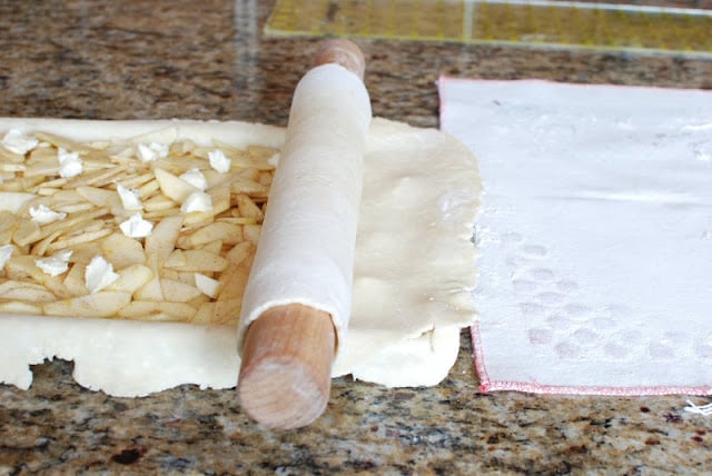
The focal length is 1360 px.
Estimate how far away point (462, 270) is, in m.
1.134
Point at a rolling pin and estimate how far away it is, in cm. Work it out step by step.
Location: (307, 247)
Edges: (274, 427), (344, 40)
Size in pixels = sqrt((344 - 274)**2 + (427 - 40)**2) = 393 px
Real size ~ 29.0 cm
Distance = focal length * real size / size in pixels = 1360 * 29.0 / 393 = 100.4 cm
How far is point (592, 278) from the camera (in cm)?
121.8
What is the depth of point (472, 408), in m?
1.049
